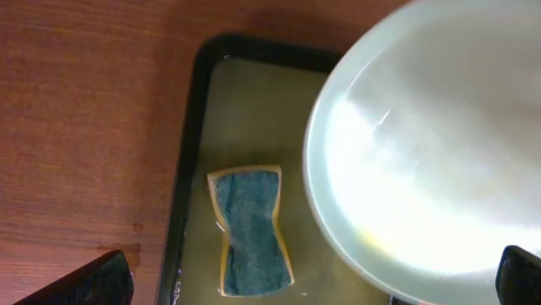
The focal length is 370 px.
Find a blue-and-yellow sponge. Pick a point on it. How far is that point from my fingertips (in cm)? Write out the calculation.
Where the fingertips would meet: at (313, 270), depth ≈ 9.5 cm
Blue-and-yellow sponge: at (249, 231), depth ≈ 27.1 cm
Forward = object depth − fingertip depth = 27.1 − 9.5 = 17.6 cm
Right of the fingertips ≈ -4.8 cm
Down from the fingertips ≈ 3.4 cm
Distance = √(forward² + right² + down²) = √(17.6² + (-4.8)² + 3.4²) = 18.6 cm
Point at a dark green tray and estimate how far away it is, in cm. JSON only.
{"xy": [196, 137], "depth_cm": 28.8}
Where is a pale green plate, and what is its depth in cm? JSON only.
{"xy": [488, 137], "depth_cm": 20.1}
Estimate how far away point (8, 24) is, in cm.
28.2
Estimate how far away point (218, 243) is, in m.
0.292
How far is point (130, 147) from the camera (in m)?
0.290
